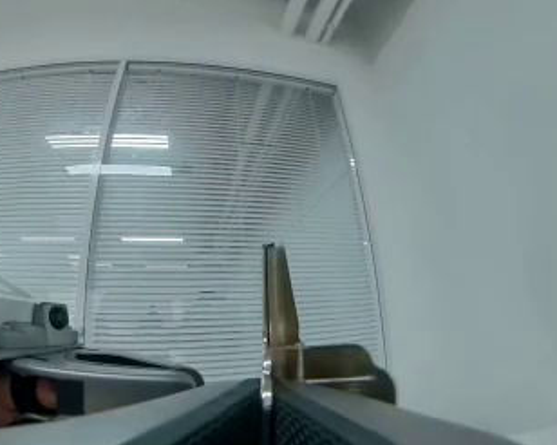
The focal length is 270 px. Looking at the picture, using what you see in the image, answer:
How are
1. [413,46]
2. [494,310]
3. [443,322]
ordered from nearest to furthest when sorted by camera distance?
[494,310]
[443,322]
[413,46]

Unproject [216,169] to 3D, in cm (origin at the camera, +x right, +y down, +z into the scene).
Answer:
(-24.6, -21.4, 106.4)

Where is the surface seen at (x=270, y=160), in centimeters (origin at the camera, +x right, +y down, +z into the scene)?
(-3.4, -26.6, 115.5)

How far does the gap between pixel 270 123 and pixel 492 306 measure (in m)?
1.17

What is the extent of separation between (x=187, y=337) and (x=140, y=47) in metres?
1.37

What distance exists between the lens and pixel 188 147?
106.4 centimetres

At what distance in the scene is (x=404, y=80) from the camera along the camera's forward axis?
4.338 ft

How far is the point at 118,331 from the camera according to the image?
0.76 m

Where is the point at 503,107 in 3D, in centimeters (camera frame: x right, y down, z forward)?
(81.6, -42.6, 81.0)

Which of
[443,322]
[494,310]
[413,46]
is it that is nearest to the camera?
[494,310]

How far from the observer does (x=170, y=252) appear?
0.90 metres

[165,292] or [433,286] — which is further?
[433,286]

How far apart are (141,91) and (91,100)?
0.744 ft

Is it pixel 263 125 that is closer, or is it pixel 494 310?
pixel 494 310

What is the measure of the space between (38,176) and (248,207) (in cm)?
83.0

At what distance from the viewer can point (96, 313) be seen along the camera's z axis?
75.0 centimetres

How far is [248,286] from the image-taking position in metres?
0.94

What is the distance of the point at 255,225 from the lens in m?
1.03

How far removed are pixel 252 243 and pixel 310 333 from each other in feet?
1.29

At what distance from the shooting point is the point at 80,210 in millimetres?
836

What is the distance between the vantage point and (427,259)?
115.0 cm

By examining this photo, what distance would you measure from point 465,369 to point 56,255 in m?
1.55
